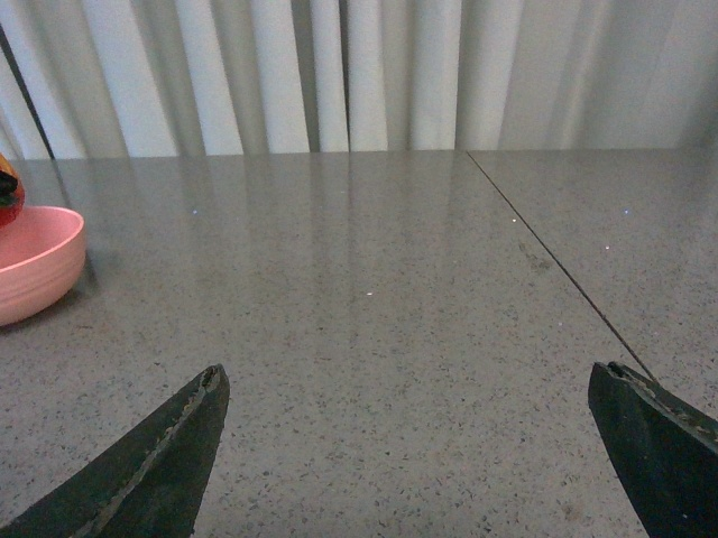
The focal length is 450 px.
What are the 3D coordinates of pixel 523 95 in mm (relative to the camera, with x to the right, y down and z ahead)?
(265, -289, 719)

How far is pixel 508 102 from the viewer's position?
0.720 m

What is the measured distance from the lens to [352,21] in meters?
0.629

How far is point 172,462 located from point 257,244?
1.217 feet

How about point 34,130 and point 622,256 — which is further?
point 34,130

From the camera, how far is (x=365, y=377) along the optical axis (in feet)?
0.899

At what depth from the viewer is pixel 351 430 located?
0.784ft

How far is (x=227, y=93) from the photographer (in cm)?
68.0

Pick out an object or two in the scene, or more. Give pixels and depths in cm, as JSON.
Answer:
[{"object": "bowl", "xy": [35, 263], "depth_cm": 29.2}, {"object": "pale curtain", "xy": [337, 66], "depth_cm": 66.0}]

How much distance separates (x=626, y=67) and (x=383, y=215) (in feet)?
1.671

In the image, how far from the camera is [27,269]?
11.38 inches

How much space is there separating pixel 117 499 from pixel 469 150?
723 millimetres

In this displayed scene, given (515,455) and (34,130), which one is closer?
(515,455)

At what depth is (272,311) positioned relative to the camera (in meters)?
0.336

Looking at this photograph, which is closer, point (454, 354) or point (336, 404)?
point (336, 404)

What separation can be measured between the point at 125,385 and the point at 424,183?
1.417 feet

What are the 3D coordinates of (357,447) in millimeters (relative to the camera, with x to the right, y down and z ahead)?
(-1, 90, 230)

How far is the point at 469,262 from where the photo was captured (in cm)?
39.6
